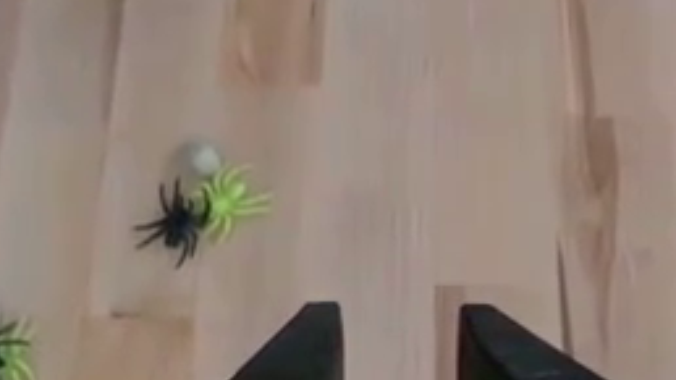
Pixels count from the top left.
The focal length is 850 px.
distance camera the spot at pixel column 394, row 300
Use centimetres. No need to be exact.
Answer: The depth is 31 centimetres.
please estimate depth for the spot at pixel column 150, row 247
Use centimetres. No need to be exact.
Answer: I'd estimate 32 centimetres.
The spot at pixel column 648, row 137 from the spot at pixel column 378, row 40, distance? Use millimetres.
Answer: 109 millimetres or so.
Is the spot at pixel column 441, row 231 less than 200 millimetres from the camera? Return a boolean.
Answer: False
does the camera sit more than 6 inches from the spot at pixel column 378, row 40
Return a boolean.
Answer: True
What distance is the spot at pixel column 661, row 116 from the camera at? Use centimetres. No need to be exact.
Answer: I'd estimate 31 centimetres.
